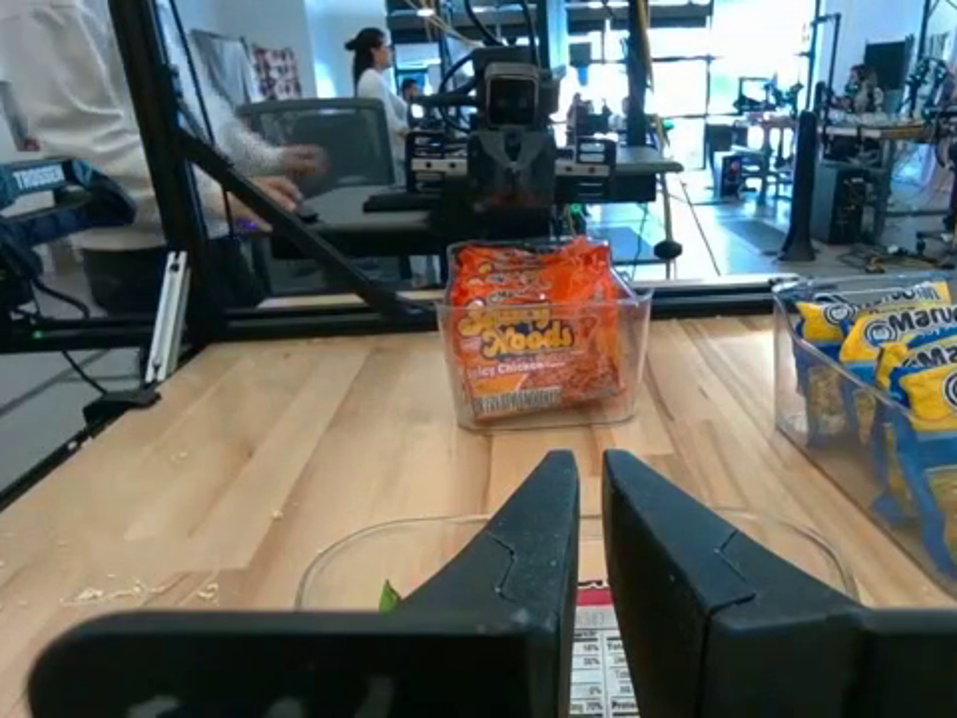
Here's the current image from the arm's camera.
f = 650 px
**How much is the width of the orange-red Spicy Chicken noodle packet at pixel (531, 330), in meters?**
0.134

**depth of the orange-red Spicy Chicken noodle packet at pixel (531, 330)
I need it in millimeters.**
523

